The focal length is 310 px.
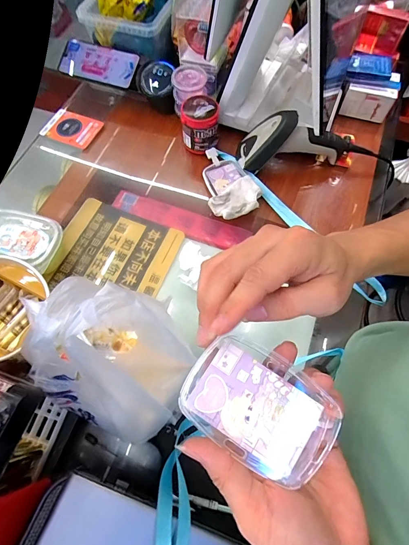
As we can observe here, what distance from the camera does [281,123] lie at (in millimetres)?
479

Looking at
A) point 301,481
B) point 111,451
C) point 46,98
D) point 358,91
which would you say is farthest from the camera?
point 46,98

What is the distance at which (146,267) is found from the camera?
0.52 metres

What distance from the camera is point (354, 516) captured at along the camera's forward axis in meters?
0.21

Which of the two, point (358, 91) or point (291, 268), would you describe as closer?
point (291, 268)

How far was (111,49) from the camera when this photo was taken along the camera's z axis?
1.900 ft

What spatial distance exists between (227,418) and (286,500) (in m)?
0.06

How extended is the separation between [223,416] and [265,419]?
30 mm

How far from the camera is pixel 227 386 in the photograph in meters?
0.22

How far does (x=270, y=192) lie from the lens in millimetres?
526

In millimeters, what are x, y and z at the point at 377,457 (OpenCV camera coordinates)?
(140, 149, 249)

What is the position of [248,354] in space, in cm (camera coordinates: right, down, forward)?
(3.3, 6.0, 22.7)

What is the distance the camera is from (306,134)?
1.652 feet

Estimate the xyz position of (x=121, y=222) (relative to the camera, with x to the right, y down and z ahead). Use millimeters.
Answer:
(-148, -89, 555)

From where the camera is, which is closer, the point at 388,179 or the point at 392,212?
the point at 388,179

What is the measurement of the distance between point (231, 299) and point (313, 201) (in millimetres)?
406

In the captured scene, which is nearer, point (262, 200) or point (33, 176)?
point (262, 200)

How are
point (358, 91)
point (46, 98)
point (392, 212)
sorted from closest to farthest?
point (358, 91) < point (392, 212) < point (46, 98)

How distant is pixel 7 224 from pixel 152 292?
236 mm

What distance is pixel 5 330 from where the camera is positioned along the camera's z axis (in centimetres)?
39.9

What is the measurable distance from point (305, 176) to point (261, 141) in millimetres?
147

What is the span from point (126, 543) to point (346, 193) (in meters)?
0.58

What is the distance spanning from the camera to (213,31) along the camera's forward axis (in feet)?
1.34
